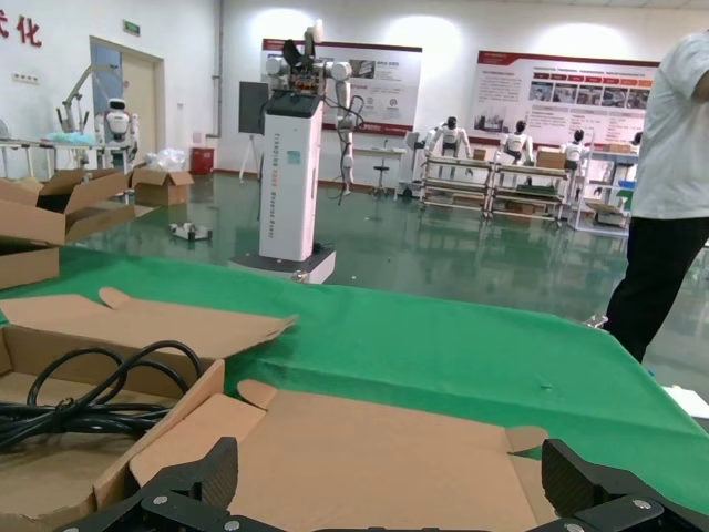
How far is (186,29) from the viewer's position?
20.315ft

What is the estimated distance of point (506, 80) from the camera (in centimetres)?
627.5

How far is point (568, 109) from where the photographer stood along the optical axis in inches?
245.48

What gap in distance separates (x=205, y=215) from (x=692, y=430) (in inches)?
193.36

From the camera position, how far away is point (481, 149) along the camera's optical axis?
6.509 meters

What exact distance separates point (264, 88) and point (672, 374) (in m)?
6.118

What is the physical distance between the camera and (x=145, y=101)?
587.5cm

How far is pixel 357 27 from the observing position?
640.7cm

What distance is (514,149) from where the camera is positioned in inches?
242.88

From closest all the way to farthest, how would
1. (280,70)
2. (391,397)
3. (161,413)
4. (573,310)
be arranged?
1. (161,413)
2. (391,397)
3. (280,70)
4. (573,310)

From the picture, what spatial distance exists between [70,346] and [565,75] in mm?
7144

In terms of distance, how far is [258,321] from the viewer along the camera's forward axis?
62.1 cm

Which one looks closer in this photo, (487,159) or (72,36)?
(72,36)

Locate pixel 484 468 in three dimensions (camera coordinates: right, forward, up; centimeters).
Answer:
(11.1, 37.6, -17.4)

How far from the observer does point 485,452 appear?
400 mm

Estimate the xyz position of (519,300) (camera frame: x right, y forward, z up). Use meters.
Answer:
(1.209, 3.233, -0.241)

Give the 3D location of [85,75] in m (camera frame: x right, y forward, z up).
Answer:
(-3.121, 4.940, 2.219)

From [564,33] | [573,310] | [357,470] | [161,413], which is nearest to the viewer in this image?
[357,470]

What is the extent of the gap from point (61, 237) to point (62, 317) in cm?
25.9

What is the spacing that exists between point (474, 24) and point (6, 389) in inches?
279.09

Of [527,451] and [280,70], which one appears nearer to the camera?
[527,451]

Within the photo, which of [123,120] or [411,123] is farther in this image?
[411,123]

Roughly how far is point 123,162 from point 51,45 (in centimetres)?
133.0
